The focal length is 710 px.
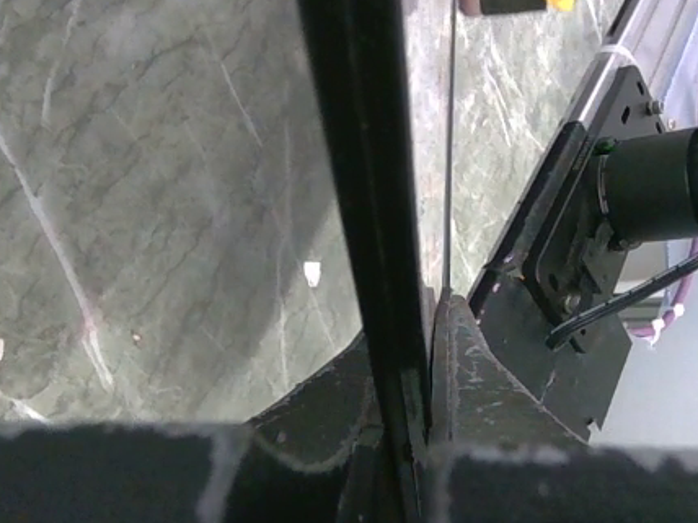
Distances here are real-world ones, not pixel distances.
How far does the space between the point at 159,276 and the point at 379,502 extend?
0.176 metres

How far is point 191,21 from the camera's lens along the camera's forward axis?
9.45 inches

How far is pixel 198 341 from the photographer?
23.5cm

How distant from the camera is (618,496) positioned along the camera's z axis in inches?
1.23

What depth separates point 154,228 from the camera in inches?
8.96

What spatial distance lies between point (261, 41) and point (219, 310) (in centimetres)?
9.7

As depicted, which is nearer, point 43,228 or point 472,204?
point 43,228

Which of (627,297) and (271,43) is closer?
(271,43)

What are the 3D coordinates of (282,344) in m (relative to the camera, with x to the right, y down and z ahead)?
(-0.022, 0.029, 0.256)

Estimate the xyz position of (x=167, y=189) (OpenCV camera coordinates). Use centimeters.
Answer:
(-5.6, -2.3, 23.1)

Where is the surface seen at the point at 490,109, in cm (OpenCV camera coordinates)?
(7.2, -7.7, 34.9)

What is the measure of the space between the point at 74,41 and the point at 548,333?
0.840ft

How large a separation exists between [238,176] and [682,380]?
1.232ft

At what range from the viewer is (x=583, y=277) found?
374mm

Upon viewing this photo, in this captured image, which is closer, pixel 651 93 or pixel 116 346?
pixel 116 346

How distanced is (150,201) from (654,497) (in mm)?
212

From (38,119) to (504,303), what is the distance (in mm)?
216

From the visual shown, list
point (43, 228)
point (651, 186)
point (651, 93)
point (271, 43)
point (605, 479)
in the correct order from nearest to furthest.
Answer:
point (605, 479) → point (43, 228) → point (271, 43) → point (651, 186) → point (651, 93)

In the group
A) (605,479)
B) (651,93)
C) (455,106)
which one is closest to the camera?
(605,479)

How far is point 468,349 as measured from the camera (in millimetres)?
106

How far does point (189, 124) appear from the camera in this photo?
23.7 centimetres

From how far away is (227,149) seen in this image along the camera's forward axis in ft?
0.809

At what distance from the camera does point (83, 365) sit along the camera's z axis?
21.2 cm
